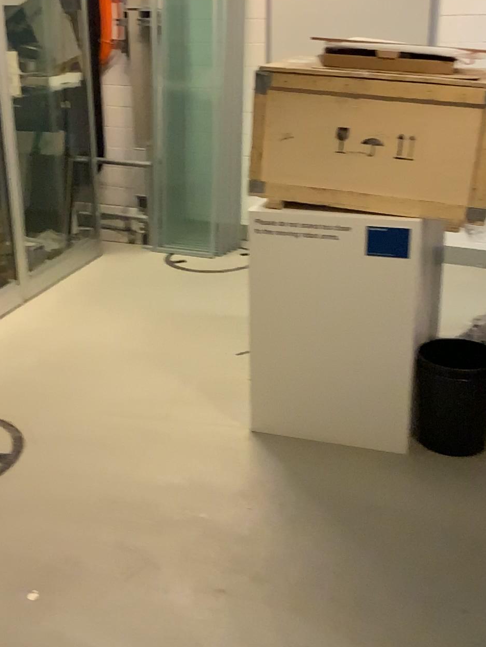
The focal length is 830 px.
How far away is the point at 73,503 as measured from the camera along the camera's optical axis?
2765 millimetres

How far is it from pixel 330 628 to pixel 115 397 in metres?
1.58

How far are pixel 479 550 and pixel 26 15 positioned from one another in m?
3.67

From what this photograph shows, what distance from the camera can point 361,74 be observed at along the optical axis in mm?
2727

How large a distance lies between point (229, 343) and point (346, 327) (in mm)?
1174

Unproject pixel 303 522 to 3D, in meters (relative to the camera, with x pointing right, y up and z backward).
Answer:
(0.19, -0.62, -2.64)

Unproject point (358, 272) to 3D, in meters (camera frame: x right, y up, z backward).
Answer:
(0.40, 0.17, -2.86)

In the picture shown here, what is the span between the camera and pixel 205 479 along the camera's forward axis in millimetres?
2885

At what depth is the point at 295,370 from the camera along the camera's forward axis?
10.1ft

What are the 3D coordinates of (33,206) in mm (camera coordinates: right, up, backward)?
(-1246, 697, -4923)

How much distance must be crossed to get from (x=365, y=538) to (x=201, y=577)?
52 centimetres

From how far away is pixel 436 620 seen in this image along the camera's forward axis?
7.30 feet

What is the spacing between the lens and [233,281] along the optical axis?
496cm

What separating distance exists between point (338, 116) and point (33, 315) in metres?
2.27

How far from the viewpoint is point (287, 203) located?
290 cm

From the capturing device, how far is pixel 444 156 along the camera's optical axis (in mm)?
2682

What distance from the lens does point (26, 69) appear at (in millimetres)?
4581
